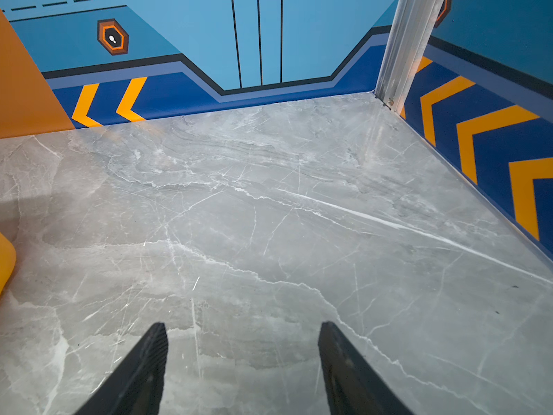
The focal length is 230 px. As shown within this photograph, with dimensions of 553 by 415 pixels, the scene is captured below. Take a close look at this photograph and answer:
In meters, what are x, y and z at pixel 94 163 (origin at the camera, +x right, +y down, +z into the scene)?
(-0.259, -0.059, 0.300)

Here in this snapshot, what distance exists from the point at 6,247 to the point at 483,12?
549mm

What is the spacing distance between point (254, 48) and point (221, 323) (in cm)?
37.5

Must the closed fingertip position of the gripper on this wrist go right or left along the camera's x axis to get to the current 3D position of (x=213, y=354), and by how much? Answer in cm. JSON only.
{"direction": "left", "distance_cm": 3.1}

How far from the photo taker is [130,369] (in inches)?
2.52

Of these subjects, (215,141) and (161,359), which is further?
(215,141)

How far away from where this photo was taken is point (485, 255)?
21.3cm

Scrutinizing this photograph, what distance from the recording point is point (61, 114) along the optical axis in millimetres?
368

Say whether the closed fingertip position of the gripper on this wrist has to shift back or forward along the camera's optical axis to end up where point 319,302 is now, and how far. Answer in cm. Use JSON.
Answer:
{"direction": "forward", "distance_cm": 8.9}

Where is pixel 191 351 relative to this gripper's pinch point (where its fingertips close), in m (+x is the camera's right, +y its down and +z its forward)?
(-0.048, 0.046, 0.064)

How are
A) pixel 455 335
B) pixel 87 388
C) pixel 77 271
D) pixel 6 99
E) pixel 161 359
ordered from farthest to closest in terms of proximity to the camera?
pixel 6 99, pixel 77 271, pixel 455 335, pixel 87 388, pixel 161 359

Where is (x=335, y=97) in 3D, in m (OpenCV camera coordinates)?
(0.095, -0.172, 0.399)

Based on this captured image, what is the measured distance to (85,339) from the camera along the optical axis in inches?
6.30

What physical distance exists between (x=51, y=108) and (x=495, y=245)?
2.045ft

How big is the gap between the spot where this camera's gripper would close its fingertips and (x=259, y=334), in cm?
8.2

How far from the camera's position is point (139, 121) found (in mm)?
371

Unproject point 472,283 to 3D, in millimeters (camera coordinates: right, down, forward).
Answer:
(146, 53, 197)

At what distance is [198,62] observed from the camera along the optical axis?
1.189 feet

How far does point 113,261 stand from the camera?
20.2 cm

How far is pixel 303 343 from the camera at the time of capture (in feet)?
0.544

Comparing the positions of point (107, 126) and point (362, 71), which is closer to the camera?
point (107, 126)

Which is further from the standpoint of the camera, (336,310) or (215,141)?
(215,141)

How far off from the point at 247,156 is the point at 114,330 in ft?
0.728

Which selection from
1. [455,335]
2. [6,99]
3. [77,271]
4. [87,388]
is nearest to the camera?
[87,388]

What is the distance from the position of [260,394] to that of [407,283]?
132 millimetres

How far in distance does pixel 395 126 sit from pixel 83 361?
0.408m

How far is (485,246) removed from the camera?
0.716 ft
